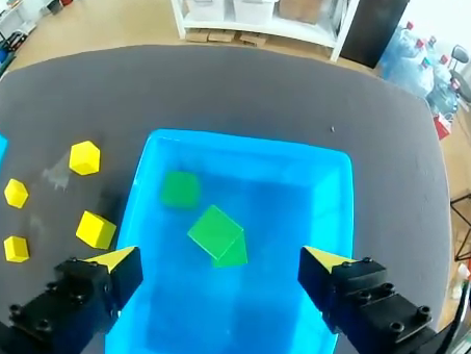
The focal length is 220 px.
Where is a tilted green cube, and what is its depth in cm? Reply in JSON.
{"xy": [218, 232], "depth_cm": 14.9}
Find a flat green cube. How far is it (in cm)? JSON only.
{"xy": [181, 188], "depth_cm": 20.7}
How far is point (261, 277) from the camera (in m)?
0.190
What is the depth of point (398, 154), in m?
0.232
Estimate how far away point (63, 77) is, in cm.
33.0
